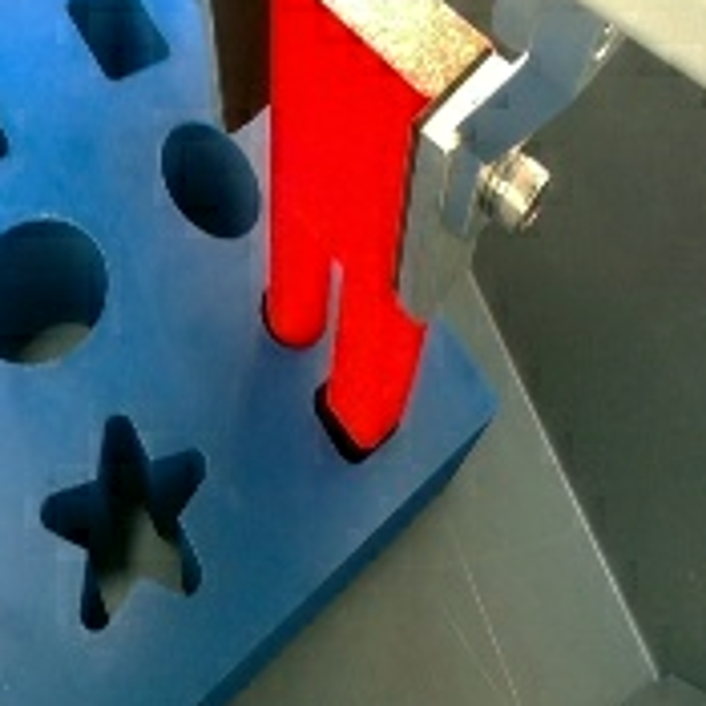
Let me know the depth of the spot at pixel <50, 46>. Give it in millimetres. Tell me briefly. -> In this image, the depth of the spot at pixel <50, 46> is roughly 234 millimetres.
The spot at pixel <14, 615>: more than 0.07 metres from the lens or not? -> yes
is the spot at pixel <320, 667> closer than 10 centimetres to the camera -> no
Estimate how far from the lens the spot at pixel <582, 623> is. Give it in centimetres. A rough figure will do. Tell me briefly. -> The spot at pixel <582, 623> appears at a camera distance of 24 centimetres.
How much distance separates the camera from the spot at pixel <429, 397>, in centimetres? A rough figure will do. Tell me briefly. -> From the viewpoint of this photo, the spot at pixel <429, 397> is 21 centimetres away.
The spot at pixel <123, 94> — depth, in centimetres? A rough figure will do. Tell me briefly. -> The z-distance from the camera to the spot at pixel <123, 94> is 23 centimetres.
